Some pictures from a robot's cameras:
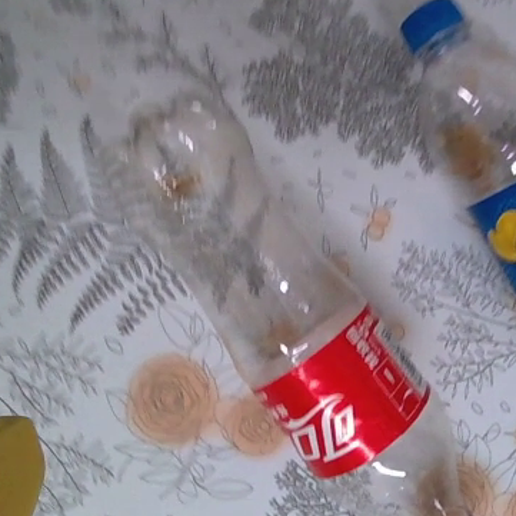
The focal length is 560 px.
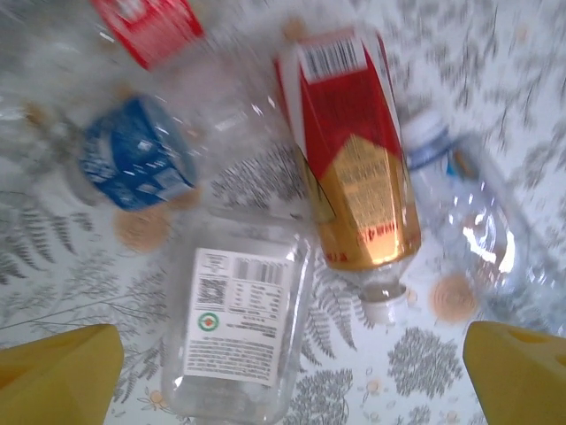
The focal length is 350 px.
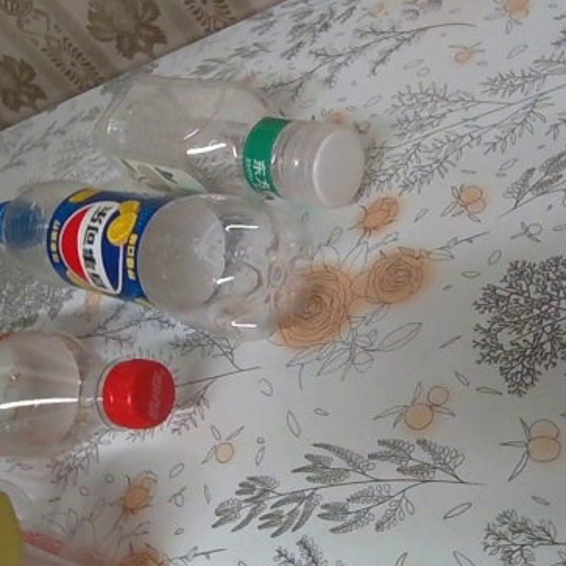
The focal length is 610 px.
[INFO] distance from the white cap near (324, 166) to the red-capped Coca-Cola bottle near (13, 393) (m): 0.176
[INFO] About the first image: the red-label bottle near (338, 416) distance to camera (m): 0.207
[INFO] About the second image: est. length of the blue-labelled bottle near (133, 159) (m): 0.183
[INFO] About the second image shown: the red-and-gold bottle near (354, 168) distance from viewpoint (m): 0.194
